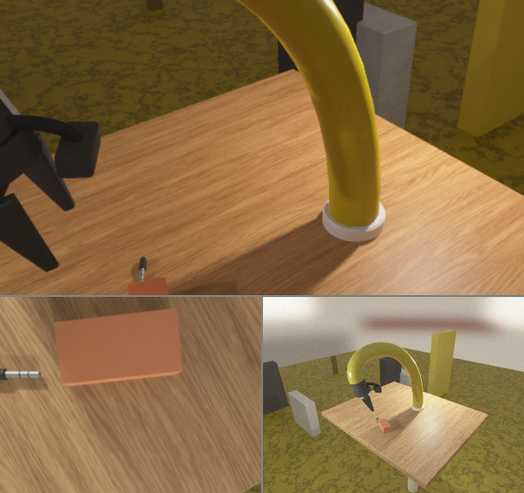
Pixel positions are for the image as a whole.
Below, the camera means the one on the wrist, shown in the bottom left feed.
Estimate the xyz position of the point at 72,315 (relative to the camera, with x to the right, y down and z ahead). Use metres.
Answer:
(-0.050, -0.068, 0.253)

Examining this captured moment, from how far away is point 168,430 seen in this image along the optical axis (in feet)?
0.831

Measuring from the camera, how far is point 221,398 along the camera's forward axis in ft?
0.834

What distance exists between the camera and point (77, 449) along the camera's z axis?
0.827 ft

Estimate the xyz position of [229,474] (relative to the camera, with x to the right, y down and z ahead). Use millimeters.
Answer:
(87, 71, 254)

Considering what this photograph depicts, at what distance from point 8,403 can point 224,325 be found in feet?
0.655

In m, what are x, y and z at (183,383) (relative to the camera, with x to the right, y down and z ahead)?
(0.046, -0.010, 0.254)

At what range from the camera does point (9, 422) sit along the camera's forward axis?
251 millimetres

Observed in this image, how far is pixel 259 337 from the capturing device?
10.03 inches

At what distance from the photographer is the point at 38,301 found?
9.93 inches

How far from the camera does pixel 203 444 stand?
0.254 metres

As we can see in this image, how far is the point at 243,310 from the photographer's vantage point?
255 mm

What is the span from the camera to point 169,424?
9.97 inches
